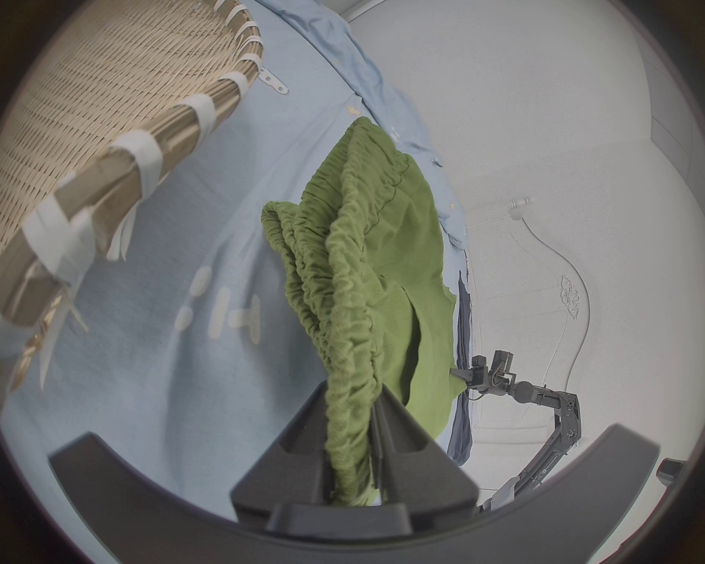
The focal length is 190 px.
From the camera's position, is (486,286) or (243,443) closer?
(243,443)

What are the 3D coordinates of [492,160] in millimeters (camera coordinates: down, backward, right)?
(-1026, -1202, 1186)

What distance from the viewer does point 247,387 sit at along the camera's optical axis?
0.301ft

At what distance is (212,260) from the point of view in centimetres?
8.9

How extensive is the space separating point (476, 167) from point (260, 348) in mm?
1935

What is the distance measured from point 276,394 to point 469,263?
127.2 cm

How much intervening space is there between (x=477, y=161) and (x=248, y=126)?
6.040 ft

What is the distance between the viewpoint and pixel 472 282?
3.358 feet

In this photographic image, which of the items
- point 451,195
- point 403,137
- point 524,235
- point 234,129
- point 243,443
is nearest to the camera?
point 243,443

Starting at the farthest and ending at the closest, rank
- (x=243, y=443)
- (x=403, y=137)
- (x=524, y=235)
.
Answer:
(x=524, y=235) > (x=403, y=137) > (x=243, y=443)

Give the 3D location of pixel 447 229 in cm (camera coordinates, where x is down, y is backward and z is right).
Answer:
(-21.4, -70.4, 38.4)

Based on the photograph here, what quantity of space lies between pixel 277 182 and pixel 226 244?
68 millimetres

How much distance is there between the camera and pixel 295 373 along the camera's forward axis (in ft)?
0.387

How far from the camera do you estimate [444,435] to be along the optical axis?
0.362m

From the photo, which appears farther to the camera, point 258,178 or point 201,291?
point 258,178

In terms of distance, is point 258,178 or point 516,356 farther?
point 516,356

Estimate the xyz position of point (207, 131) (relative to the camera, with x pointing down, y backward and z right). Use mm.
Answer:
(-106, -90, -101)

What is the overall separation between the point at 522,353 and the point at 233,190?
3.756ft

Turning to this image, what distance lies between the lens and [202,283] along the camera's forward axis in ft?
0.274

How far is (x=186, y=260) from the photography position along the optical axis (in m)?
0.079

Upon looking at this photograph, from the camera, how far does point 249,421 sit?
0.284 feet

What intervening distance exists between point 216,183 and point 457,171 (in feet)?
6.109

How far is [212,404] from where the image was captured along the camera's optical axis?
0.074 metres
